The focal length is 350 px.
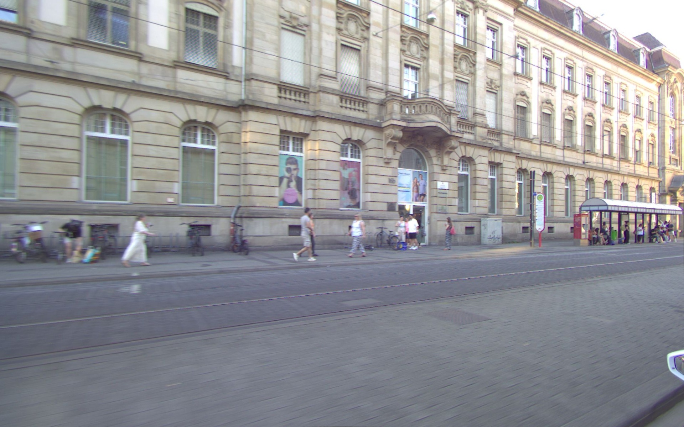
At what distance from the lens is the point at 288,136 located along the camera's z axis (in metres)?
17.1

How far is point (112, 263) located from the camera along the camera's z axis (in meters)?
10.4

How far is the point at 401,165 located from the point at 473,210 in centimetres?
571

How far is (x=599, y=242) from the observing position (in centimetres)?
2199

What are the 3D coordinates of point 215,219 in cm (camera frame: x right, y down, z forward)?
(-559, 14, 1521)

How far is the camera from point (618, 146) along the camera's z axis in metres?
36.2

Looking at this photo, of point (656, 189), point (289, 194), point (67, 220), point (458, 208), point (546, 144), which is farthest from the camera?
point (656, 189)

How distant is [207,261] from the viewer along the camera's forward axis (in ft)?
36.1

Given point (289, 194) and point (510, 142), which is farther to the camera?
point (510, 142)

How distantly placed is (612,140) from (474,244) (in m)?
26.5

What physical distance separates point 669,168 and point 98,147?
54441 millimetres

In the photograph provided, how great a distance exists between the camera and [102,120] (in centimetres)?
1399

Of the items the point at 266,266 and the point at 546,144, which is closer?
the point at 266,266

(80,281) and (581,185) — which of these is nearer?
(80,281)

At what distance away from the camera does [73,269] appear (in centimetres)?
878

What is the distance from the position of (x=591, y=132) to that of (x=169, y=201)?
118 feet

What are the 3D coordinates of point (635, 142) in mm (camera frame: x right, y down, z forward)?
(31382, -7616, 37816)

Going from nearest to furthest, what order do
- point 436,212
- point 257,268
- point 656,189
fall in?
point 257,268
point 436,212
point 656,189

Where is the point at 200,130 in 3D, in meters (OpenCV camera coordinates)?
(-6.47, -3.70, 15.76)

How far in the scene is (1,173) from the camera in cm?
1253

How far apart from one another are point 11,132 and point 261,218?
30.7 feet

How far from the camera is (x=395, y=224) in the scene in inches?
748

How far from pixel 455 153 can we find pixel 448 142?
1.71m
